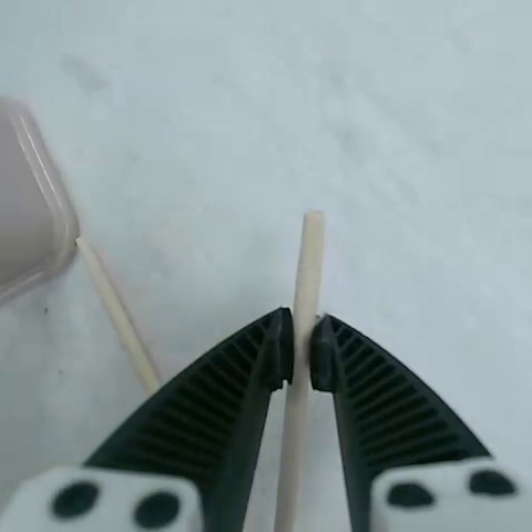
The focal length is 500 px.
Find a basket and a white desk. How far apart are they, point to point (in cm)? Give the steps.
Basket: pixel (4, 212), depth ≈ 16.5 cm
White desk: pixel (498, 155), depth ≈ 15.1 cm
Difference in the image plane ≈ 15.8 cm
Depth difference = 16.5 - 15.1 = 1.4 cm
Distance = sqrt(difference in the image plane^2 + depth difference^2) = sqrt(15.8^2 + 1.4^2) = 15.9 cm
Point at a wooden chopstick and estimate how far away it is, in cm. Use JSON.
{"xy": [310, 267], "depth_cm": 15.3}
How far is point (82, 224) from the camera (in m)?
0.185
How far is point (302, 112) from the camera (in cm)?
16.5
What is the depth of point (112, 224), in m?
0.181
